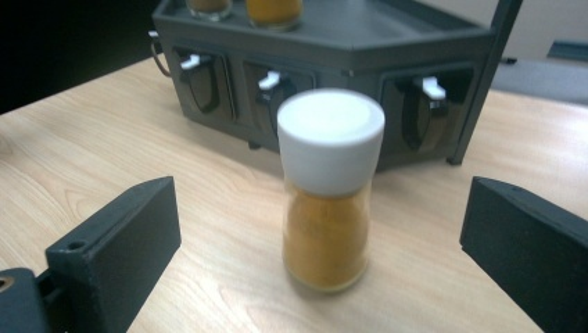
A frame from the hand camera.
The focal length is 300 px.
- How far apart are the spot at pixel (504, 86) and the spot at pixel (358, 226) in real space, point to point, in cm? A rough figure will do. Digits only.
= 216
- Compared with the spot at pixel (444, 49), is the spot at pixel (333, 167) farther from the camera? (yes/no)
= No
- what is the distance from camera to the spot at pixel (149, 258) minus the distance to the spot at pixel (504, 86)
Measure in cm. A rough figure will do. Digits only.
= -179
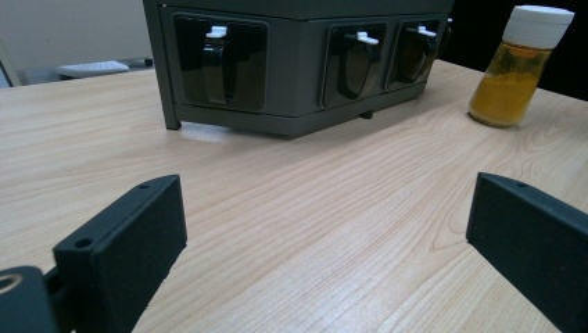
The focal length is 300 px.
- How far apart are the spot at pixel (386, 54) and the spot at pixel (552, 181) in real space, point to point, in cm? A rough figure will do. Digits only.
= 22
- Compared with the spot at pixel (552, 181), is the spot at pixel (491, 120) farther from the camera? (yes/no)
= Yes
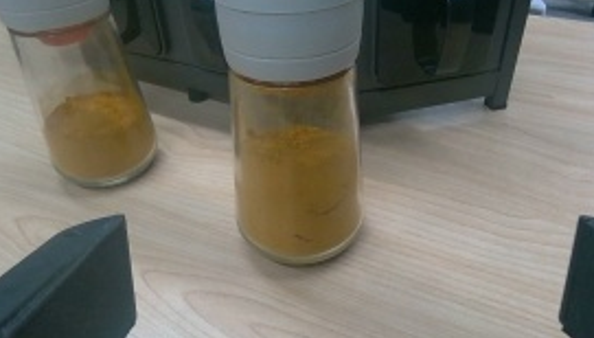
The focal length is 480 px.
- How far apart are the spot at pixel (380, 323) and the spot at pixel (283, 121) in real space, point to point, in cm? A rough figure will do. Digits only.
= 10
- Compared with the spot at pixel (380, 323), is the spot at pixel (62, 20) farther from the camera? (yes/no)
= Yes
